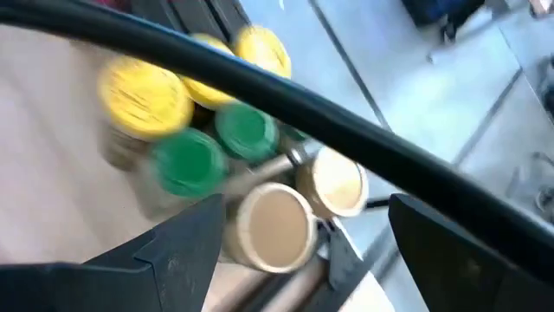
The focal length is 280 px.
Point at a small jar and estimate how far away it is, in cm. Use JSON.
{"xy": [149, 105], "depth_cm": 16.3}
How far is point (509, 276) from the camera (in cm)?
5.6
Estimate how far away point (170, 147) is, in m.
0.166
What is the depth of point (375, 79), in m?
2.074
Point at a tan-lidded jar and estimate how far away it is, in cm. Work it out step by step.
Position in the image: (331, 178)
Edge pixels: (312, 160), (358, 213)
Span in the image = √((358 - 312)² + (213 - 160)²) = 70 px
Physical span ≈ 5.8 cm
Depth = focal length × physical span / span in the image = 280 × 5.8 / 70 = 23.2 cm
